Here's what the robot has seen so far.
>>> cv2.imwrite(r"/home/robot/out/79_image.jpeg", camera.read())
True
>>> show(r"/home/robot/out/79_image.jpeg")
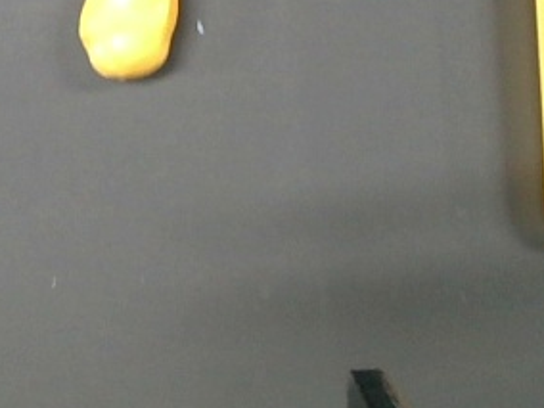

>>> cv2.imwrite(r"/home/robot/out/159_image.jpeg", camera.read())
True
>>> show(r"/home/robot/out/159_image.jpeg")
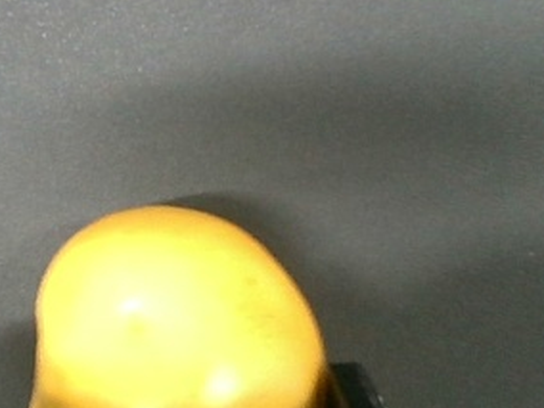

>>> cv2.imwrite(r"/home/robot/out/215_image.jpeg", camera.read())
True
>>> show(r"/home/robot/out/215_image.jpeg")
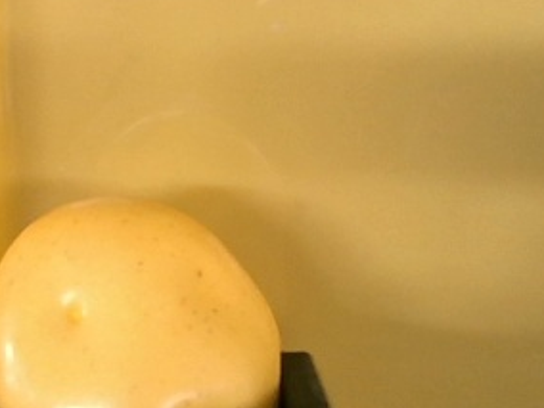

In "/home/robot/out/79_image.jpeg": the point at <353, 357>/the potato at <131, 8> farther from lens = the point at <353, 357>
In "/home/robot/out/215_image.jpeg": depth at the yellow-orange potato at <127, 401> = 129 mm
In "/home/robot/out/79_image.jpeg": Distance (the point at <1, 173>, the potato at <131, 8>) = 166 mm
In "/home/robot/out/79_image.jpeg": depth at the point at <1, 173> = 532 mm
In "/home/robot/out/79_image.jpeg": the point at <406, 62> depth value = 538 mm
